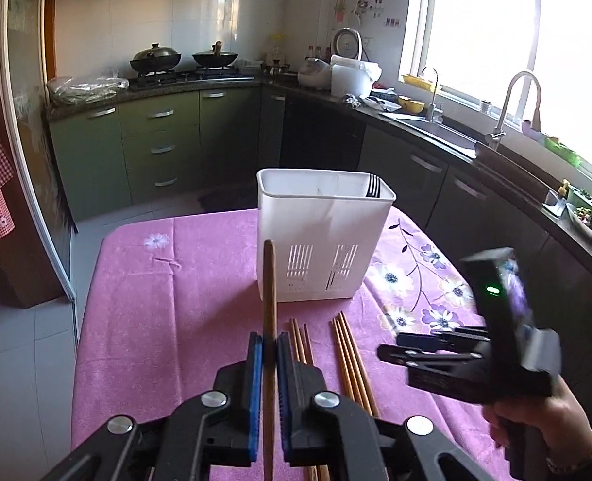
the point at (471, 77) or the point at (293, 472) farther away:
The point at (471, 77).
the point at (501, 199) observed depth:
0.745 metres.
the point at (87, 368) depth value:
0.253 metres.
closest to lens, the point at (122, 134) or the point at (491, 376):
The point at (491, 376).
